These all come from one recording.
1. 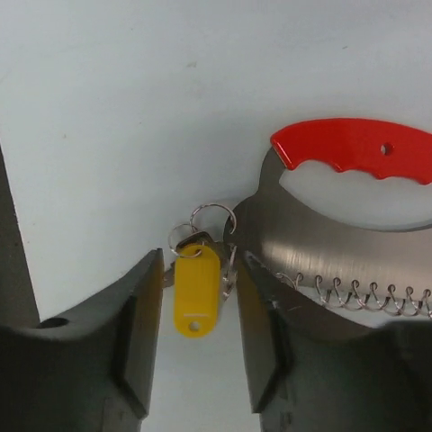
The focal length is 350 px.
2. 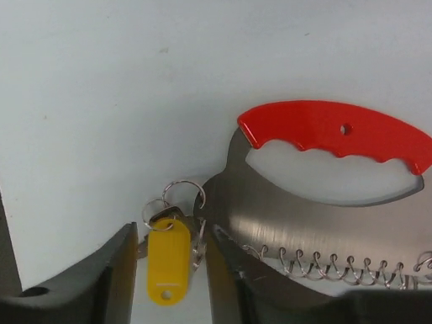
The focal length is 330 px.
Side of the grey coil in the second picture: right.
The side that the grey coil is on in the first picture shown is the right.
